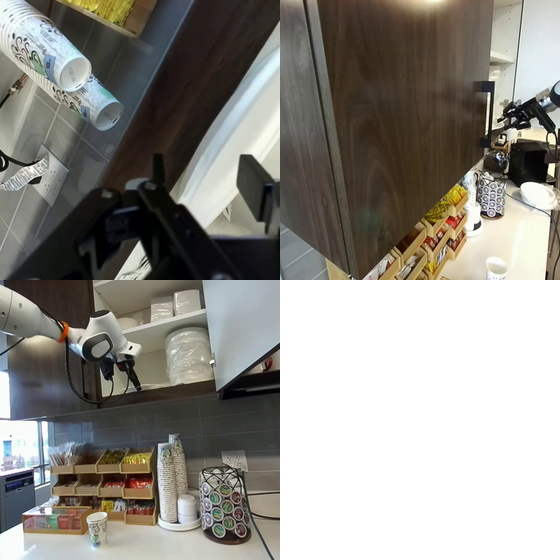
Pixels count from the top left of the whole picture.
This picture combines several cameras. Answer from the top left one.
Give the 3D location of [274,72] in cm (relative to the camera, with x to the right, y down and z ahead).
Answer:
(7.6, -3.8, 15.9)

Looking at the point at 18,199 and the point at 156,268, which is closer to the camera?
the point at 156,268

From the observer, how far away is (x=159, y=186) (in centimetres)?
12.7

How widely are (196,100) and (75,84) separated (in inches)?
12.12

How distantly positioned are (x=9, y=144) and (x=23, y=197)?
15.9cm

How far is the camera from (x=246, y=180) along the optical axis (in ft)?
0.51

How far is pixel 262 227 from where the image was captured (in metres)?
0.46

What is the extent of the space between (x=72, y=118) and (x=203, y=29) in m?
0.56

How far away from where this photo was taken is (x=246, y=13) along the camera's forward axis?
0.565 feet

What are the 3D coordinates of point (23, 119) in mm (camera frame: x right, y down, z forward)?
(-325, -56, 808)

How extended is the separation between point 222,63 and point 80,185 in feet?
1.90

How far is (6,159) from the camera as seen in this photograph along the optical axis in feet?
2.33

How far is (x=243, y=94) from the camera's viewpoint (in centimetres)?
16.8

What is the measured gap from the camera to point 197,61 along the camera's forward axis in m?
0.19

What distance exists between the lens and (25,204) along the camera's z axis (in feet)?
2.69

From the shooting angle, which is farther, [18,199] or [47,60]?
[18,199]

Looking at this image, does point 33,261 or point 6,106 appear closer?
point 33,261
